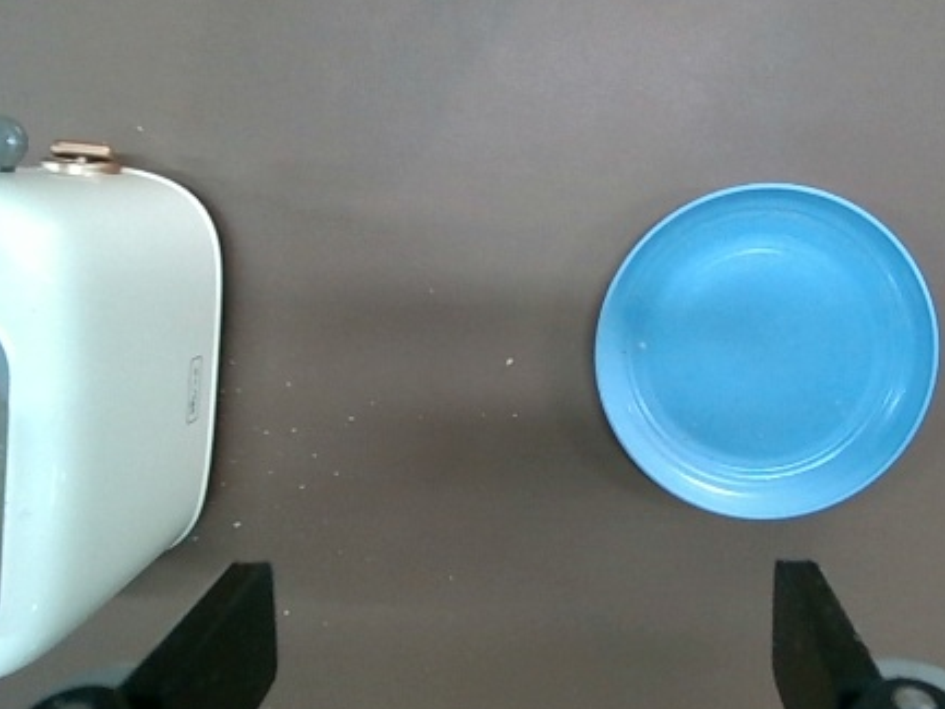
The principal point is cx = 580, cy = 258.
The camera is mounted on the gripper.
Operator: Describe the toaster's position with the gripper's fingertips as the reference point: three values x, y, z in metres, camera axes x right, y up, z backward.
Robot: -0.206, 0.056, -0.189
